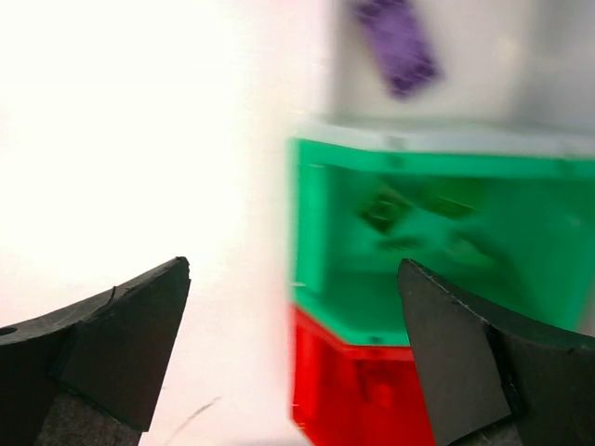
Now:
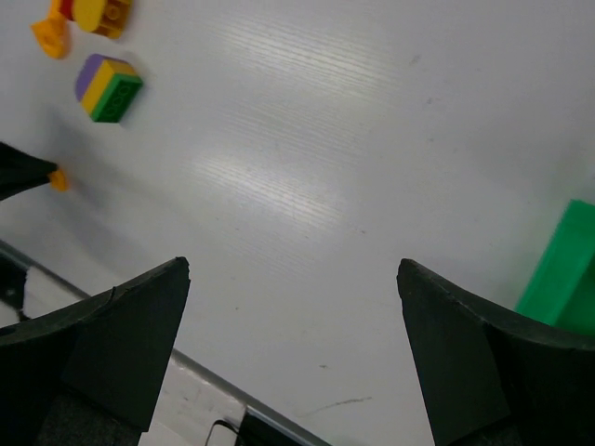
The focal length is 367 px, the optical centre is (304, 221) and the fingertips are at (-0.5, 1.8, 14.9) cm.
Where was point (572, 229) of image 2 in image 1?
[309, 170]
